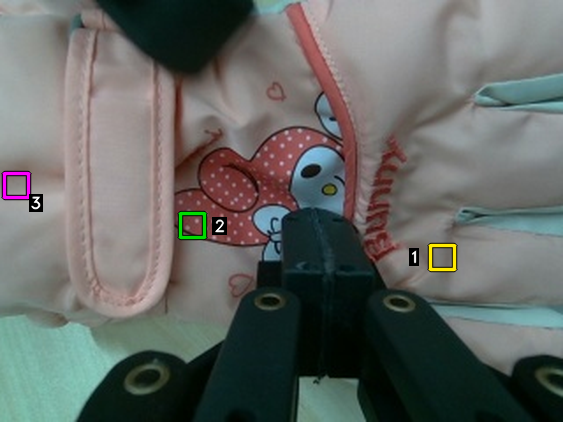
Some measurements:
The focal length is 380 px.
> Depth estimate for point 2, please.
Looks like 10.3 cm.
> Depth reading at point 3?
9.0 cm or so.
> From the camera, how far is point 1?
The depth is 10.5 cm.
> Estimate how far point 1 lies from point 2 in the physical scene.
Estimated: 6.8 cm.
